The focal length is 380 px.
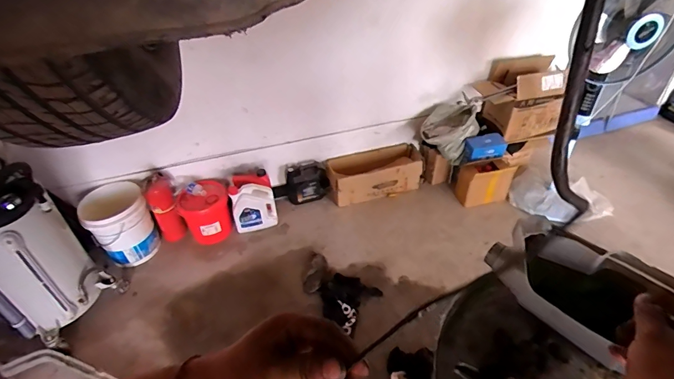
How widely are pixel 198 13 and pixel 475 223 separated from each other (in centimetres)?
239.4

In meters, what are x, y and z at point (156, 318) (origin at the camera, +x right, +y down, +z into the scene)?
(-0.847, 0.604, 1.770)

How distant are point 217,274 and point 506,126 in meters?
1.780

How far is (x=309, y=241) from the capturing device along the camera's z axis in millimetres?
2046

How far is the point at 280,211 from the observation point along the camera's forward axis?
2.228 meters

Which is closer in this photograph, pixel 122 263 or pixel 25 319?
pixel 25 319

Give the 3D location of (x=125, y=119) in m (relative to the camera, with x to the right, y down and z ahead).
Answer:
(-0.229, -0.077, 0.399)

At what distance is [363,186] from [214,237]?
87.3 cm

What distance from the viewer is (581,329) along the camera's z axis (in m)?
0.683

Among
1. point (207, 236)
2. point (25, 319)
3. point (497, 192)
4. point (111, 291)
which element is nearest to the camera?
point (25, 319)

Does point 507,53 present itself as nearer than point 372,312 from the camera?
No

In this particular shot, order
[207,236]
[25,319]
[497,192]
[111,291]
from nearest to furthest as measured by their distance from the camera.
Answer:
[25,319] → [111,291] → [207,236] → [497,192]

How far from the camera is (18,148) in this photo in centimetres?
152.0

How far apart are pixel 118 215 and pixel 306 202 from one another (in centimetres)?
98.6

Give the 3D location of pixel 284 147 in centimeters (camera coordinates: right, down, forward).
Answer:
(-29.1, -23.4, 209.2)

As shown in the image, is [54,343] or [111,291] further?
[111,291]

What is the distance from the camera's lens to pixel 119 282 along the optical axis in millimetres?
1784

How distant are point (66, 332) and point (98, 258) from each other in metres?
0.397

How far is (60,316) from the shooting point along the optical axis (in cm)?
158.1

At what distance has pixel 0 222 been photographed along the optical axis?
47.89 inches

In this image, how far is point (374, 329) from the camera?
1.601 meters

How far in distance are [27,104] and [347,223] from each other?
190.5 cm

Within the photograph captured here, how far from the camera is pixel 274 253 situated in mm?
2003
